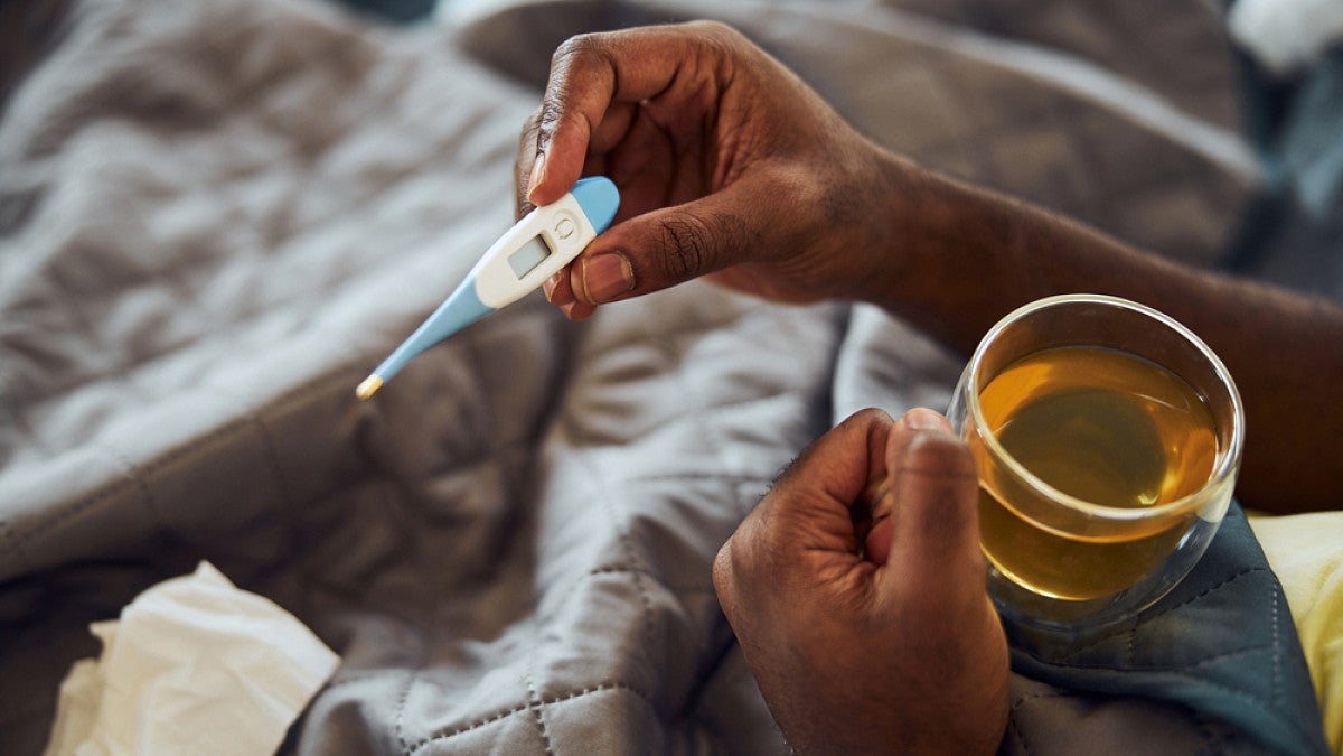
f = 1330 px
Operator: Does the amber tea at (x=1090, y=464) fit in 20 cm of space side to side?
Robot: Yes
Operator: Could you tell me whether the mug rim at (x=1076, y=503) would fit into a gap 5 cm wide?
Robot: No
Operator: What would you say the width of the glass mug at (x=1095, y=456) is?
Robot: 8.7 cm
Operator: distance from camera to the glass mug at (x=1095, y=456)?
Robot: 40.8 cm
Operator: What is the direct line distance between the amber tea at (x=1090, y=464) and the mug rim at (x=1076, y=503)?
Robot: 4.0 cm
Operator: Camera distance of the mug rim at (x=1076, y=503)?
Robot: 37.1 cm
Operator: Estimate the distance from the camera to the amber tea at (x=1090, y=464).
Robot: 40.7 cm
